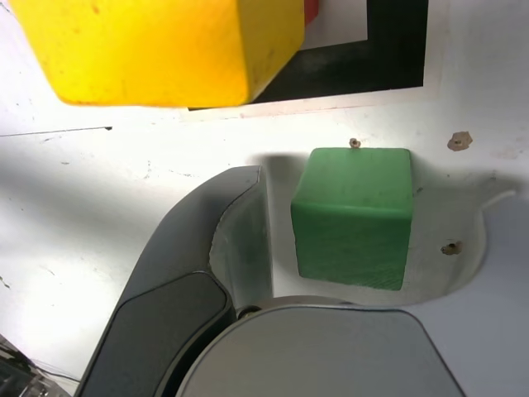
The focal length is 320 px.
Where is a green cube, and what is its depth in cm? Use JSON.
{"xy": [351, 208], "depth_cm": 10.8}
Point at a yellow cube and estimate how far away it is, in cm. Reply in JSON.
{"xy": [153, 53], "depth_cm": 4.9}
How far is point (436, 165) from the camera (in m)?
0.130
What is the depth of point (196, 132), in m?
0.156
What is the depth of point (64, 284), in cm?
31.1
